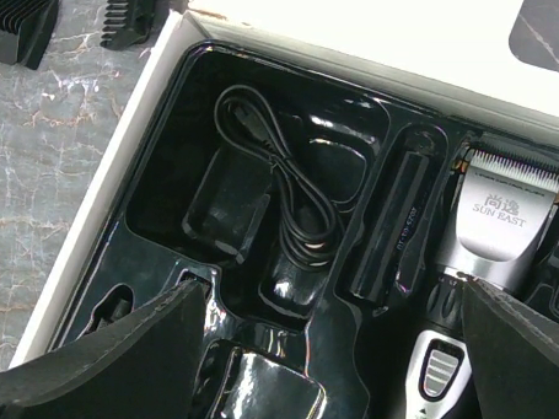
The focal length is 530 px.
Spin the picture half a turn in its own plane. Which side of the black comb attachment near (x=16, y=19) is the silver-and-black hair clipper on then, left or right?
left

Printing this photo line by line beginning at the top, would the black comb attachment start printing later than the silver-and-black hair clipper?
no

To tow the black comb attachment toward the nearer side edge of the picture, do you pull it right?
no

Where would you grab the silver-and-black hair clipper, its left or right side, to pull it out toward the nearest side edge of the image?
right

A robot ignoring depth compares the image sizes of the silver-and-black hair clipper and the black comb attachment. Would it underestimate or overestimate the true size of the black comb attachment relative to the silver-and-black hair clipper?
underestimate

With +z pointing forward from the camera, does the black comb attachment have the greater z coordinate compared with the silver-and-black hair clipper?
yes

